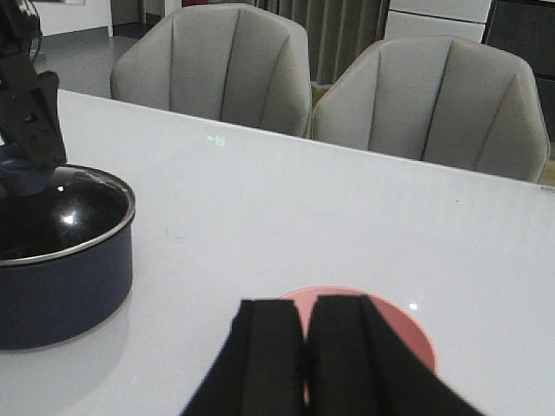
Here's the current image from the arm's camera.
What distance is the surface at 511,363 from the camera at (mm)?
I'd estimate 451 mm.
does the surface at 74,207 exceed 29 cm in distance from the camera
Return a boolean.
true
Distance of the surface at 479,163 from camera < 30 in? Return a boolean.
false
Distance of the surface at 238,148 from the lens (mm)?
Approximately 855 mm.
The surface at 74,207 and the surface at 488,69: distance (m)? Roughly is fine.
That's roughly 0.88 m.
